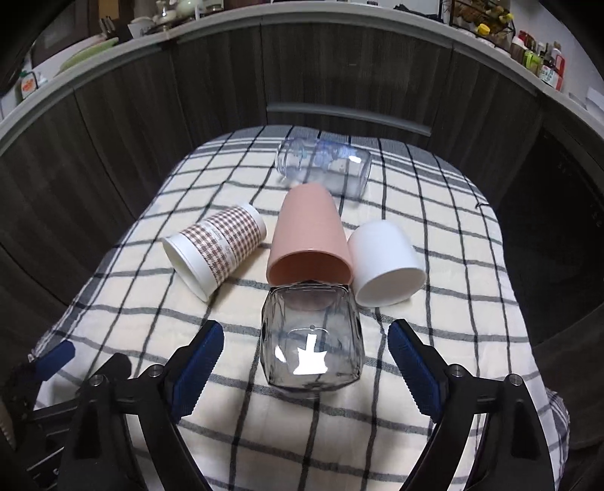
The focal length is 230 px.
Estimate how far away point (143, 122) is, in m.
0.557
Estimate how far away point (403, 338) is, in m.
0.091
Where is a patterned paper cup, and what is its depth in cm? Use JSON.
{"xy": [208, 249], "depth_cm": 18.7}
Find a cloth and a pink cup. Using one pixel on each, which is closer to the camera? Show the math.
Cloth: pixel (248, 435), depth ≈ 14.9 cm
Pink cup: pixel (309, 247), depth ≈ 17.0 cm
Depths: 14.9 < 17.0
Answer: cloth
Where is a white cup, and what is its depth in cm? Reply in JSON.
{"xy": [389, 271], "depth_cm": 17.1}
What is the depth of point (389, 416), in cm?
15.8
